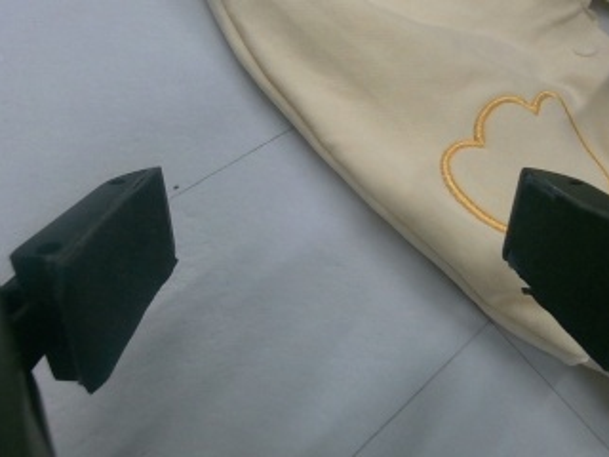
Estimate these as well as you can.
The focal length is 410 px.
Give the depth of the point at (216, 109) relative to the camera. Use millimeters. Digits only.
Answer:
152
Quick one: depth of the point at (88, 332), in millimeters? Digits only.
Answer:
67
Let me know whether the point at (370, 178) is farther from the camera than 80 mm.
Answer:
yes
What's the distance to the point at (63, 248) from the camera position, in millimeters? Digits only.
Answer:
63
